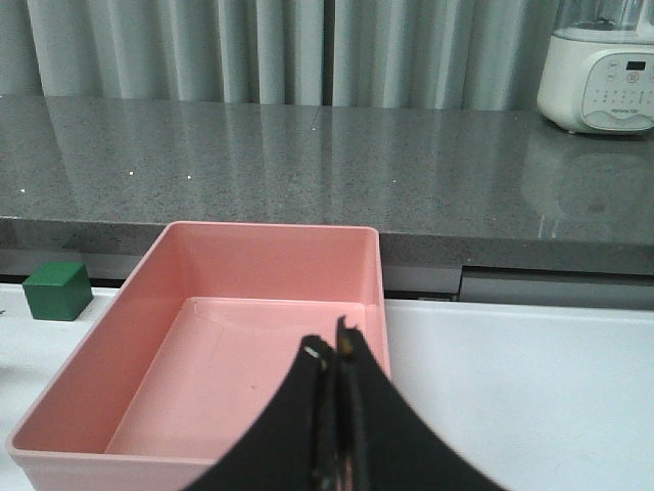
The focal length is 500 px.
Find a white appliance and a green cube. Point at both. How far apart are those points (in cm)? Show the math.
White appliance: pixel (596, 89), depth ≈ 88.0 cm
Green cube: pixel (57, 288), depth ≈ 55.9 cm
Offset across the image ≈ 82.6 cm
Depth offset = 88.0 - 55.9 = 32.1 cm
Total distance = √(offset across the image² + depth offset²) = √(82.6² + 32.1²) = 88.6 cm
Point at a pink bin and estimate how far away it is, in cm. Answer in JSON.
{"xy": [174, 373], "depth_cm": 49.8}
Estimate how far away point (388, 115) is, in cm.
108.4
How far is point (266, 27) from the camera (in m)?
1.10
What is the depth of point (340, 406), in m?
0.10
